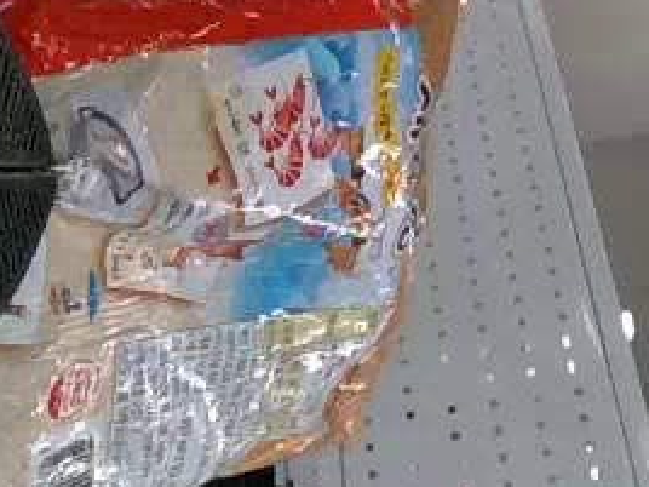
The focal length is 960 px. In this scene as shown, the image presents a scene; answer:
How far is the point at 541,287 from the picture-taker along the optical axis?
0.599m

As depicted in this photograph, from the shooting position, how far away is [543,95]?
67.4 centimetres

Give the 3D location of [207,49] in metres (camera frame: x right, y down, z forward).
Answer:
(-0.027, -0.045, 0.220)

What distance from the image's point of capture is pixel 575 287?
23.42 inches

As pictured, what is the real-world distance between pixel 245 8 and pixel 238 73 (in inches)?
0.65

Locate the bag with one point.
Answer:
(240,195)

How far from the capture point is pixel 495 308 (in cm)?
59.7

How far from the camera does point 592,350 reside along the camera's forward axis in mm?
572

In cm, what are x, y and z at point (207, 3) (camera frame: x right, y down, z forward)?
(-2.8, -5.7, 22.3)

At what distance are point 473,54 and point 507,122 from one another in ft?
0.230

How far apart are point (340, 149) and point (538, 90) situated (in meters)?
0.459

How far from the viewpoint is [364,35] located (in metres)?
0.252

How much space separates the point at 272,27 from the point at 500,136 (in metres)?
0.451

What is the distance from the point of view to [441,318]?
601 mm

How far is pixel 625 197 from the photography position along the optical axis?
1.964 meters
